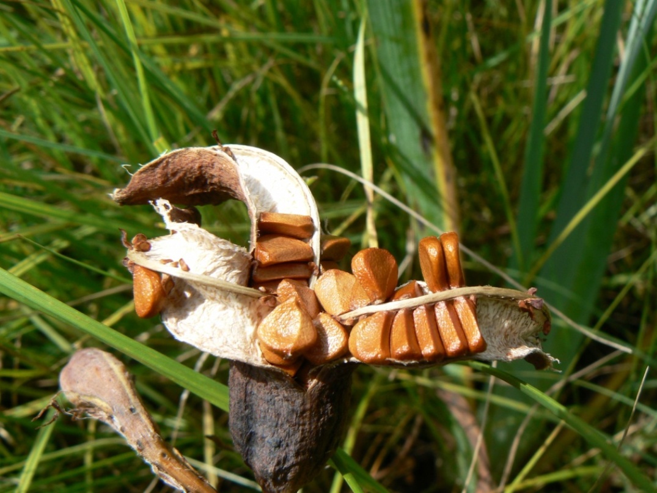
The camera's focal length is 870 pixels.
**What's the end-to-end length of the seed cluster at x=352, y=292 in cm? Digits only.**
2.5

